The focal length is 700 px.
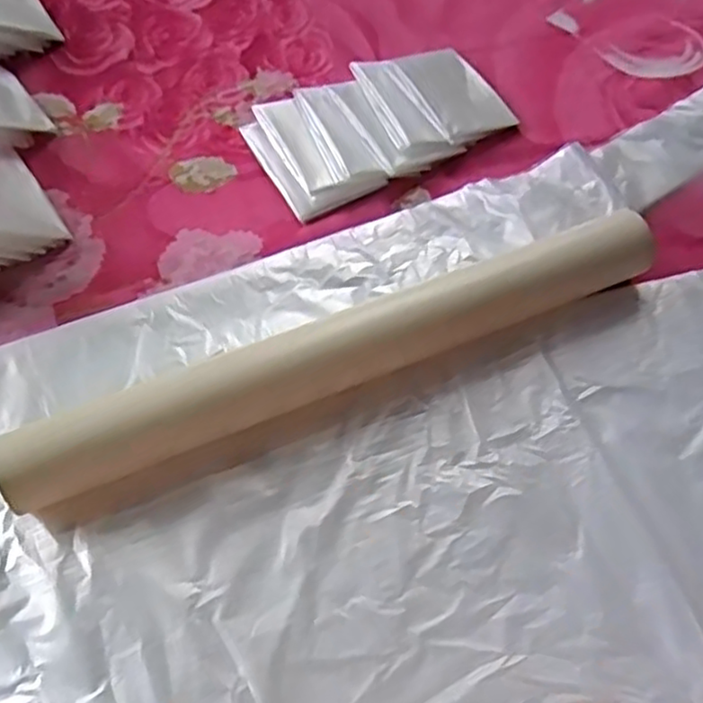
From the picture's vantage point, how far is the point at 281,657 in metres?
0.318

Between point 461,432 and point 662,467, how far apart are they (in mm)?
104

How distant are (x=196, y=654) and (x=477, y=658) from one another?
0.128 m

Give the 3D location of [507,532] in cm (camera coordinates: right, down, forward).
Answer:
(7.7, 9.0, 34.9)

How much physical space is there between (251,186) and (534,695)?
324 millimetres

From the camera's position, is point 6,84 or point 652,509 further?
point 6,84

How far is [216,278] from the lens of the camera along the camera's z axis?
0.408m

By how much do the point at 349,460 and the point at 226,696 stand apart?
0.121 metres

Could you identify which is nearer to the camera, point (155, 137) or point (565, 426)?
point (565, 426)

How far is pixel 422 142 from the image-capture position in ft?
1.464

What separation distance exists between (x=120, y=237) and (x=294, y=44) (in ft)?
0.657

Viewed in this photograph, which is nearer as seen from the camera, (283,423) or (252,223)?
(283,423)

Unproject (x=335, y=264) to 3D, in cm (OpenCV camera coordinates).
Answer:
(-0.9, -5.1, 41.5)

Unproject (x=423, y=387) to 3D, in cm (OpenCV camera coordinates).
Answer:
(3.9, 1.9, 37.8)

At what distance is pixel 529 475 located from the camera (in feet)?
1.186

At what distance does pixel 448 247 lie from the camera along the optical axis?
425mm

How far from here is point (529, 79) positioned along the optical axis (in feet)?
1.610

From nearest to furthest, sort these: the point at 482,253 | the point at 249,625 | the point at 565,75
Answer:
1. the point at 249,625
2. the point at 482,253
3. the point at 565,75

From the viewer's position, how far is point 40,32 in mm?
485

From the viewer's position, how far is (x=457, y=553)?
1.126 feet

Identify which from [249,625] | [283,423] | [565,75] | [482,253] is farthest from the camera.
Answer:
[565,75]

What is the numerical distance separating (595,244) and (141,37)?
348 mm

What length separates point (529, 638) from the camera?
32.6 cm
